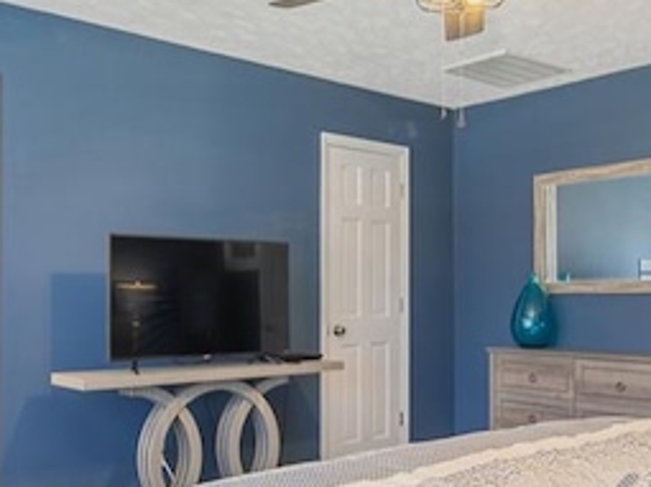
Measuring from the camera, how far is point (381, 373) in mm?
5174

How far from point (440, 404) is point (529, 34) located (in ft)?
8.45

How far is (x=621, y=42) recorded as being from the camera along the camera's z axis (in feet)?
13.7

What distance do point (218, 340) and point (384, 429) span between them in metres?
1.65

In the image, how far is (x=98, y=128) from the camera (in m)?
4.01

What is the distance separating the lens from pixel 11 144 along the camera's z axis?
372 cm

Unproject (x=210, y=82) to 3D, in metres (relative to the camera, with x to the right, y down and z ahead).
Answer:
(-0.61, -0.85, 4.43)

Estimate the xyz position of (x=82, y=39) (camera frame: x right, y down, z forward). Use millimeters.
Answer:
(-1151, -957, 3975)

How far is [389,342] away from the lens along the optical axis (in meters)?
5.23

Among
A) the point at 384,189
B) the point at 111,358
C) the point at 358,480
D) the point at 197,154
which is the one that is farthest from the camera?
the point at 384,189

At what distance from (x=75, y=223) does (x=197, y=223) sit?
68 centimetres

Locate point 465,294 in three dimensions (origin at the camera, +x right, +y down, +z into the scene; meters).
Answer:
(0.98, 0.37, 5.55)

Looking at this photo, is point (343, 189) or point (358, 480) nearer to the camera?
point (358, 480)

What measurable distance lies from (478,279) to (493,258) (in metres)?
0.19

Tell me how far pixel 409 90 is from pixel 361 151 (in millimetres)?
510

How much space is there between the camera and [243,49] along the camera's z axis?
441 cm

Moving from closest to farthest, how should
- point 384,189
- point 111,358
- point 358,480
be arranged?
point 358,480 < point 111,358 < point 384,189

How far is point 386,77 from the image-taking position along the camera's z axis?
4.94 meters

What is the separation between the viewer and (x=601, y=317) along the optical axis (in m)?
4.72

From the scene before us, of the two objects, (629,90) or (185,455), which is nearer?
(185,455)

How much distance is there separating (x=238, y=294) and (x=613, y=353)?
2093 mm

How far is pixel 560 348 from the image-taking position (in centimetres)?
488

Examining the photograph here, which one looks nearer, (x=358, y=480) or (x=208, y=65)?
(x=358, y=480)
